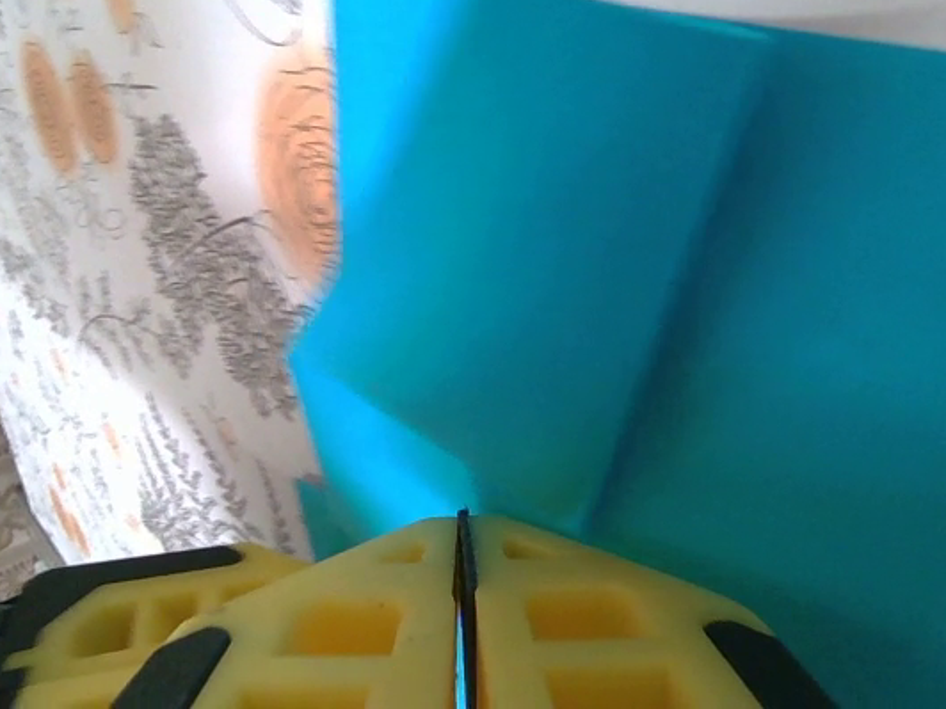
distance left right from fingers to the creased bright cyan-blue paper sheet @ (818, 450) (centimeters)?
From here, 3.2 centimetres to the right.
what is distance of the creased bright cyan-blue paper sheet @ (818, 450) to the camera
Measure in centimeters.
6.2 centimetres, roughly.
